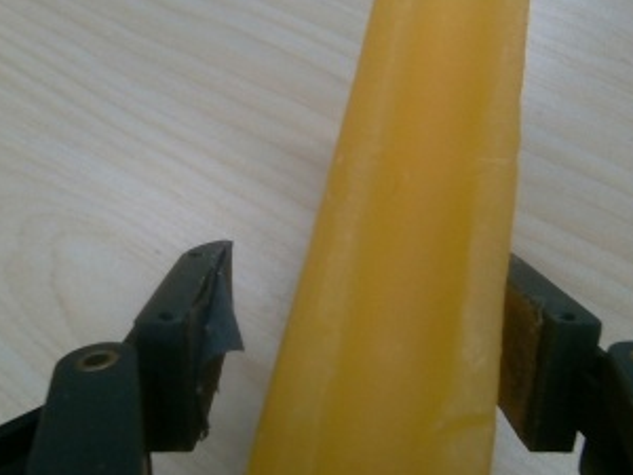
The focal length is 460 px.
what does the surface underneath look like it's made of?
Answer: light wood or wood-look laminate
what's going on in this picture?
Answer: a long, waxy-looking yellow-orange object sits between two dark gripper fingers, over a pale surface with wood grain.
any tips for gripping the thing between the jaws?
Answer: squeeze gently from both sides
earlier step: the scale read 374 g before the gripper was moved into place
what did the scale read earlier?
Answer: it read 374 g.
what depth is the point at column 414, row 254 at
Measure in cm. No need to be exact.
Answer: The camera is 9 cm from the point at column 414, row 254.
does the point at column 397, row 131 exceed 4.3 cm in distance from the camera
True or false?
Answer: true
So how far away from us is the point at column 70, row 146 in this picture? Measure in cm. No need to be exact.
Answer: 15 cm or so.
